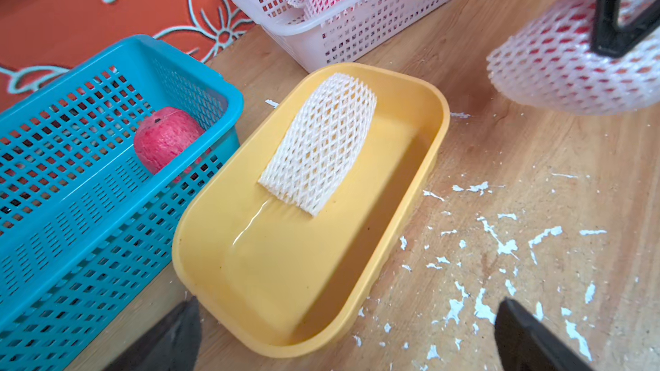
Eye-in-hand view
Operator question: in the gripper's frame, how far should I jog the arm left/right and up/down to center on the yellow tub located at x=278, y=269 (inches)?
2.5in to the left, 5.1in down
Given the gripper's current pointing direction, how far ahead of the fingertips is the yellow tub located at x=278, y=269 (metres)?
Roughly 0.133m
